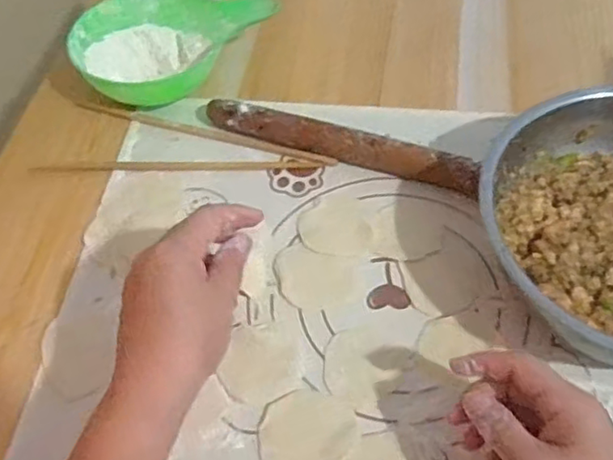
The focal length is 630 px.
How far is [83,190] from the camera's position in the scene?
22.61 inches

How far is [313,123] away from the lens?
22.04 inches

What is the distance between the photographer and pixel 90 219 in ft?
1.815

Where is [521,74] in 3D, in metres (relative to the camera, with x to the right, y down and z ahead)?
(0.214, -0.155, 0.625)

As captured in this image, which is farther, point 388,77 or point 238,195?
point 388,77

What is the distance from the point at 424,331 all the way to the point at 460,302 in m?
0.039

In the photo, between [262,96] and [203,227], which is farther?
[262,96]

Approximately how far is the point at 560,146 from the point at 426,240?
137 millimetres

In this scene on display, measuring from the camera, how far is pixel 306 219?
20.98 inches

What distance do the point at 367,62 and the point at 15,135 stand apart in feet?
1.161

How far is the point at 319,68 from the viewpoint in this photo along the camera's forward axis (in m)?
0.636

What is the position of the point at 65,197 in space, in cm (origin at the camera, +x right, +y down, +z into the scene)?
(-21.9, -3.0, 56.8)

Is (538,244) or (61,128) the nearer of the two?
(538,244)

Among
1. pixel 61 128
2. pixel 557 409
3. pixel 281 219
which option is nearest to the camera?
pixel 557 409

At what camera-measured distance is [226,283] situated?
368mm

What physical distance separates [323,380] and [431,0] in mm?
450

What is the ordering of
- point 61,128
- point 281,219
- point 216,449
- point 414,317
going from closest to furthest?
point 216,449, point 414,317, point 281,219, point 61,128

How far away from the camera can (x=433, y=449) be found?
42.5 cm

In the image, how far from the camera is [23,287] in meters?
0.513

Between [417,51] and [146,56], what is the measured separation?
0.281m

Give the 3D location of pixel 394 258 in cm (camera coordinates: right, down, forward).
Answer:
(7.1, 2.3, 50.8)

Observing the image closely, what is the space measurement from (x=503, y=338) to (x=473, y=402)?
111 millimetres

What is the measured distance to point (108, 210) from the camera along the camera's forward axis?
550 mm
